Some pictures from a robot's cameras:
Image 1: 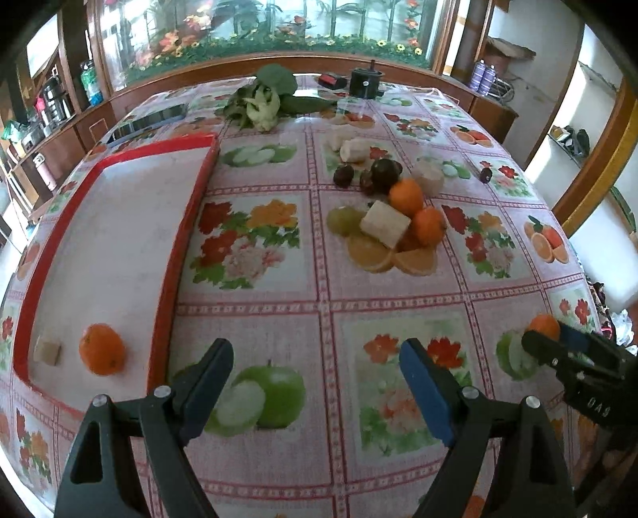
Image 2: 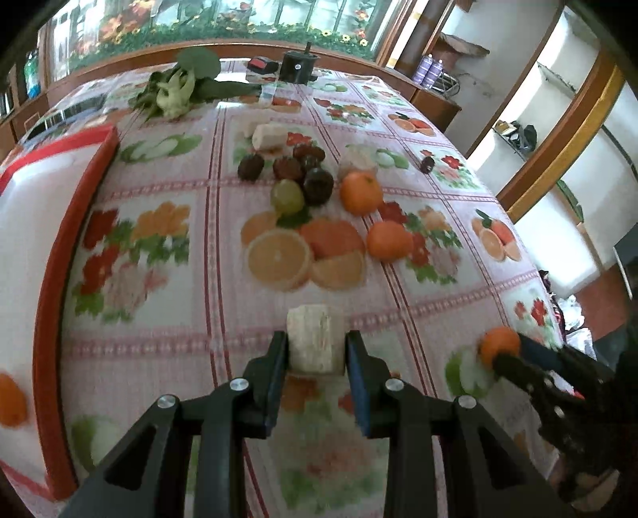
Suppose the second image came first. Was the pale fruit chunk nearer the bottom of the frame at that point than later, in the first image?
Yes
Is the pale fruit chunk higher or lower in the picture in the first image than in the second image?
Higher
